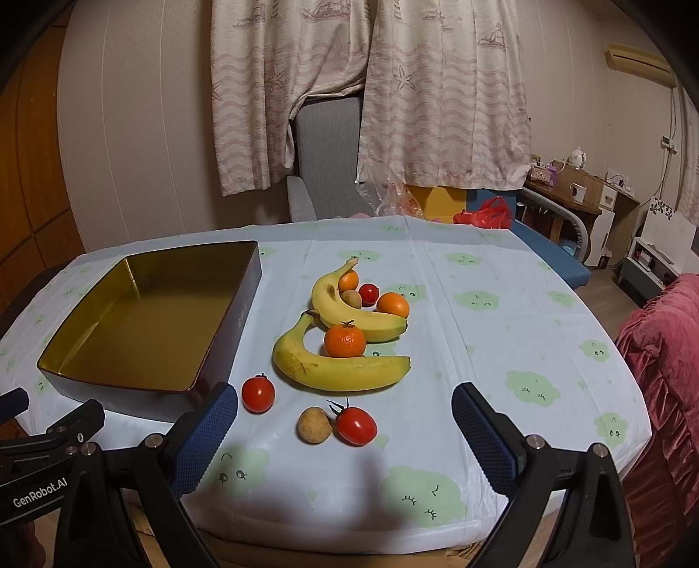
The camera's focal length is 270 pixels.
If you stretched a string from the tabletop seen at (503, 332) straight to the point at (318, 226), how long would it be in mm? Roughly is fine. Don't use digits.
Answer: four hundred four millimetres
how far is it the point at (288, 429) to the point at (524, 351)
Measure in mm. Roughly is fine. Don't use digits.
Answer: two hundred seventy-one millimetres
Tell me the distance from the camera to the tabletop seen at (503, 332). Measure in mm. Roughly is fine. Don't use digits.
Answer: two hundred ninety millimetres
